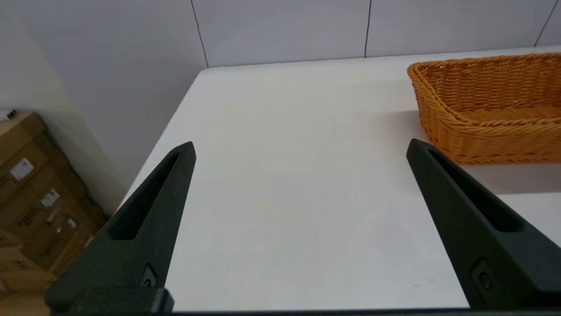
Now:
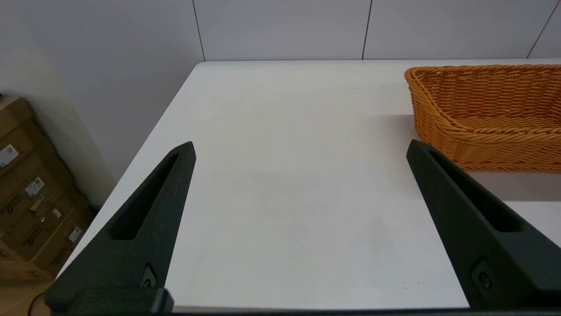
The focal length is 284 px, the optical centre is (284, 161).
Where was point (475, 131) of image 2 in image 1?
[481, 125]
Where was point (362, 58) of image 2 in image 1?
[364, 56]
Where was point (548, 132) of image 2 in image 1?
[557, 122]
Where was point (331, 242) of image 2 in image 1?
[339, 242]
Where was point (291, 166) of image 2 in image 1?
[297, 168]
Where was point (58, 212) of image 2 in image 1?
[73, 222]
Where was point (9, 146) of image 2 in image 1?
[24, 160]
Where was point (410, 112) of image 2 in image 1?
[415, 108]
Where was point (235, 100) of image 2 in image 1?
[239, 104]
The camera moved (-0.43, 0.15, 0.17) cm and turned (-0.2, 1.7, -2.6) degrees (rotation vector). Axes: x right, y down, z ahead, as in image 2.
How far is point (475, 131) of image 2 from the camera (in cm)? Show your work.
In image 1: (481, 125)
Lens distortion: small
Corrected for the turn = (481, 125) rotated by (0.2, -1.7, 2.6) degrees = (470, 133)
Parallax in x = 470 - 475 = -5 px, too small to triangulate
Depth by eye: about 33.1 cm
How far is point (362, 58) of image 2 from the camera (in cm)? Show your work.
In image 1: (364, 56)
Lens distortion: small
Corrected for the turn = (364, 56) rotated by (0.2, -1.7, 2.6) degrees = (360, 59)
Parallax in x = 360 - 362 = -2 px, too small to triangulate
Depth by eye: about 70.0 cm
